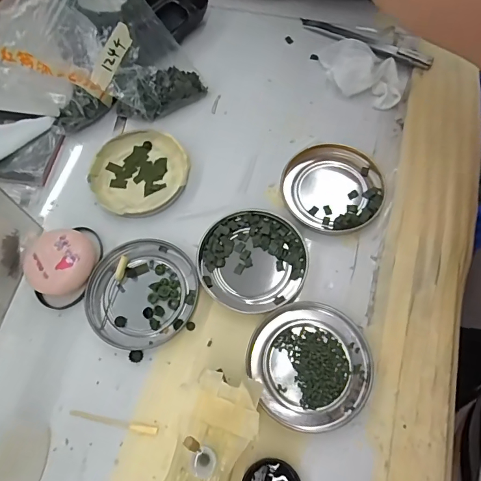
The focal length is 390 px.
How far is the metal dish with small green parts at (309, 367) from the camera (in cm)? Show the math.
Opposite edges: (309, 301), (309, 432)
Actual size ≈ 8.7 cm
Size in the image = 432 − 301 = 131 px
Depth = focal length × actual size ÷ size in the image = 390 × 8.7 ÷ 131 = 25.9 cm
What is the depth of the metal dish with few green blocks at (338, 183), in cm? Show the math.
Opposite edges: (280, 188), (384, 188)
Actual size ≈ 8.3 cm
Size in the image = 384 − 280 = 104 px
Depth = focal length × actual size ÷ size in the image = 390 × 8.3 ÷ 104 = 31.1 cm
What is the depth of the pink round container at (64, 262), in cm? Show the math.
Opposite edges: (23, 262), (96, 262)
Actual size ≈ 5.3 cm
Size in the image = 96 − 23 = 73 px
Depth = focal length × actual size ÷ size in the image = 390 × 5.3 ÷ 73 = 28.3 cm
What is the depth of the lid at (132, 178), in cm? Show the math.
Opposite edges: (88, 173), (189, 173)
Actual size ≈ 8.3 cm
Size in the image = 189 − 88 = 101 px
Depth = focal length × actual size ÷ size in the image = 390 × 8.3 ÷ 101 = 32.0 cm
